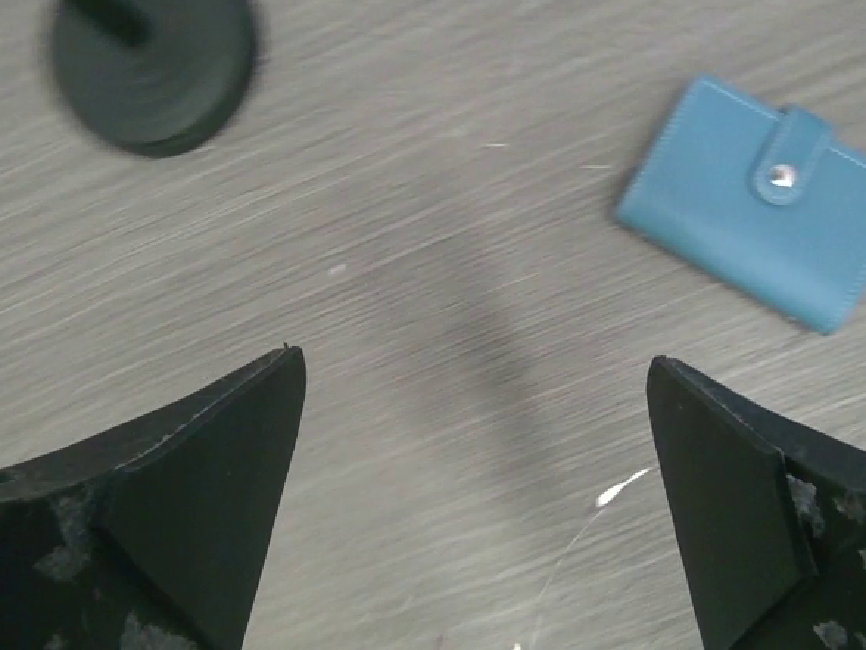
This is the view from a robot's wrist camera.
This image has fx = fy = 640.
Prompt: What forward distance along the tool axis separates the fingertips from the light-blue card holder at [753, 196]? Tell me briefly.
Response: It's 12.4 centimetres.

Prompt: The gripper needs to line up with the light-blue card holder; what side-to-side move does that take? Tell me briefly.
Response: Approximately 11.8 centimetres to the right.

